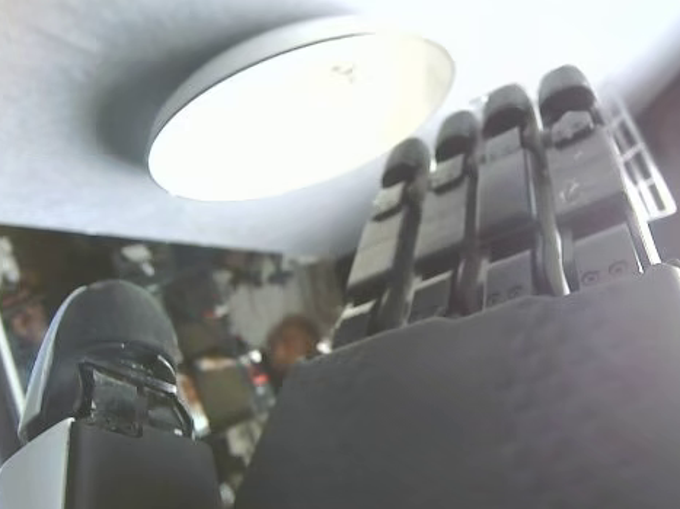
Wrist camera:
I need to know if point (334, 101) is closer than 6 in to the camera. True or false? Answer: false
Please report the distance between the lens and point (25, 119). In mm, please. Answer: Roughly 242 mm from the viewpoint.
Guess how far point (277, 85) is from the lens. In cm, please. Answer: Roughly 28.3 cm from the viewpoint.
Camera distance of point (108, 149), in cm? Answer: The camera is 29.1 cm from point (108, 149).
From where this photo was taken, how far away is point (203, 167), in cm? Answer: About 31.2 cm from the camera.
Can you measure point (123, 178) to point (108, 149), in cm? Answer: Around 4.4 cm.
